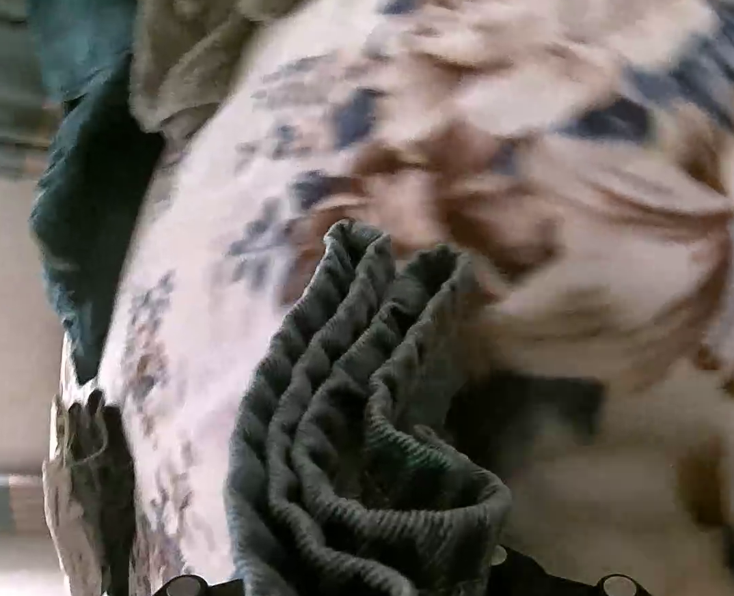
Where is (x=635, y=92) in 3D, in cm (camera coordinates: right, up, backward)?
(10.7, 9.1, -13.3)

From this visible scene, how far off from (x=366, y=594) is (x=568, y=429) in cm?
9.2

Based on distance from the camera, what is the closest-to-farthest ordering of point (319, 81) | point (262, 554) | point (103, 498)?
point (262, 554)
point (319, 81)
point (103, 498)

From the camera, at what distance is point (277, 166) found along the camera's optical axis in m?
0.32

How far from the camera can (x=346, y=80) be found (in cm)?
27.8

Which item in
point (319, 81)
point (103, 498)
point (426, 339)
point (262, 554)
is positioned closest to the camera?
point (262, 554)

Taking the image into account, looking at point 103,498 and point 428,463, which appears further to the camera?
point 103,498

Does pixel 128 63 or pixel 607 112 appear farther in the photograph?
pixel 128 63

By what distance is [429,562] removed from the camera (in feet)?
0.22

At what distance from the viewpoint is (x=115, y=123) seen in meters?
0.49

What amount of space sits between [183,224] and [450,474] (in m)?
0.44

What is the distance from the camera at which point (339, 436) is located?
9.5cm

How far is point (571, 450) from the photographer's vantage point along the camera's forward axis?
4.75 inches

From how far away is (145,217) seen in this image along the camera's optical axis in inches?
23.09

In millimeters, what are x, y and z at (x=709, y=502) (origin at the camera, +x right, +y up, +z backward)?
(104, -58, -84)

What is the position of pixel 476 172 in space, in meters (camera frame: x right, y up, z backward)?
(0.048, 0.058, -0.180)

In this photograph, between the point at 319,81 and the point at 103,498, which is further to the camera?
the point at 103,498

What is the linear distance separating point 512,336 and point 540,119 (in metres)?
0.10

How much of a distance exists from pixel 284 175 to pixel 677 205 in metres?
0.26

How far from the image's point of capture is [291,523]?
0.07m

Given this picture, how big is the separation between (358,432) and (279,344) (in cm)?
3.2

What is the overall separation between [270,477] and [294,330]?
4.2 centimetres

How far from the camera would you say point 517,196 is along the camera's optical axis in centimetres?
16.2
